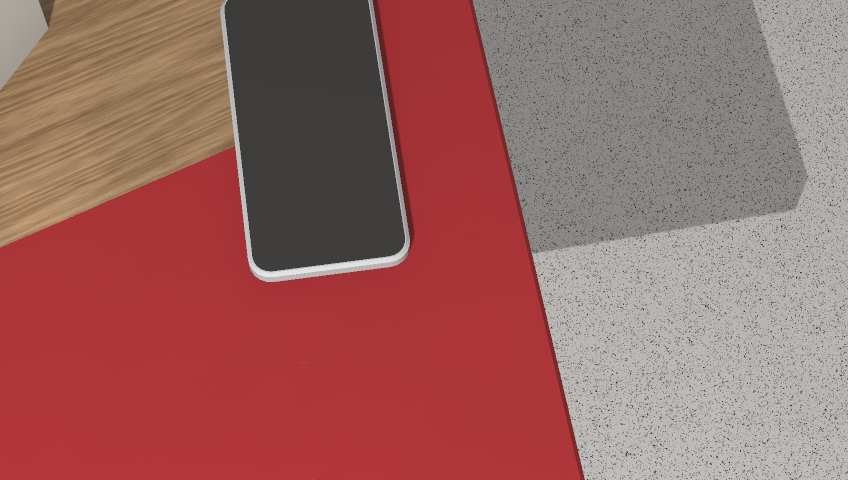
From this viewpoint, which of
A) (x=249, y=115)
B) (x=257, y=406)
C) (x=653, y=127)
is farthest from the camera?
(x=653, y=127)

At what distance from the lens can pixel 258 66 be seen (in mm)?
760

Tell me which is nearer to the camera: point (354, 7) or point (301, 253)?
point (301, 253)

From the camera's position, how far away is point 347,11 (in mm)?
773

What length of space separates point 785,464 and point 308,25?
0.943m

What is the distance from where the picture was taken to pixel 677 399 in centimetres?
160.4

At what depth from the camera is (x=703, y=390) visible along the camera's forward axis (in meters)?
1.608

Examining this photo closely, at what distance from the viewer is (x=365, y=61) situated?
76.2 centimetres

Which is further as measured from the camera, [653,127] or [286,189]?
[653,127]

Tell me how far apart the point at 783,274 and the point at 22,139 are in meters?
1.047

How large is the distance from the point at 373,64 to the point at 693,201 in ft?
3.193

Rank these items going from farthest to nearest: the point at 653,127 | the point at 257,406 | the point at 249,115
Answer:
1. the point at 653,127
2. the point at 249,115
3. the point at 257,406

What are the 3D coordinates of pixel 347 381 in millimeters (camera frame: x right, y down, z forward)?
(-31, 58, 708)

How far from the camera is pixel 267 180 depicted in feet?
2.416

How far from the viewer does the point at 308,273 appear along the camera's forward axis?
0.721m

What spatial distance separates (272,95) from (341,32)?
1.72 inches

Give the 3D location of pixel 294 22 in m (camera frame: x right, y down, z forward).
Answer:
(-0.058, -0.097, 0.770)

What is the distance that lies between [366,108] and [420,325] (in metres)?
0.101

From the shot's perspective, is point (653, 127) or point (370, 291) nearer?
point (370, 291)

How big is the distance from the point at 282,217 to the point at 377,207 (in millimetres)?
40

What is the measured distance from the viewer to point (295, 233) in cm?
72.6

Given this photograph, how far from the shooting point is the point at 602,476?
5.156 feet

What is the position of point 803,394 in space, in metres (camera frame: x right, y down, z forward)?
(0.353, 0.144, 1.607)
